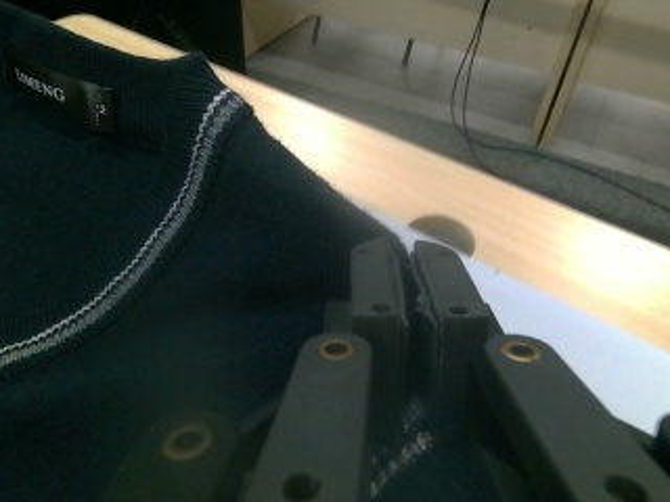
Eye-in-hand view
Prompt: From where this photo was taken, how far away is the spot at pixel (70, 421)? Report lengths in cm.
Response: 10.8

Prompt: From where this photo was taken, how far away is the spot at pixel (36, 404)? Report lengths in cm.
Response: 11.1

Prompt: From where this photo was taken, how far away is the spot at pixel (107, 170)? Report lengths in cm.
Response: 16.7

Prompt: From where this photo was taken, how far away is the spot at pixel (250, 36)? Report lengths in cm.
Response: 183.7

Prompt: From where this photo was taken, how far away is the spot at pixel (327, 147)? Report lengths in cm.
Response: 38.6

Prompt: From where this photo was taken, how far away is the spot at pixel (38, 222)? Report lengths in cm.
Response: 16.5

Prompt: How long would a straight line from the spot at pixel (38, 222) to the spot at pixel (70, 421) be? Report lengths in cm.
Response: 8.7

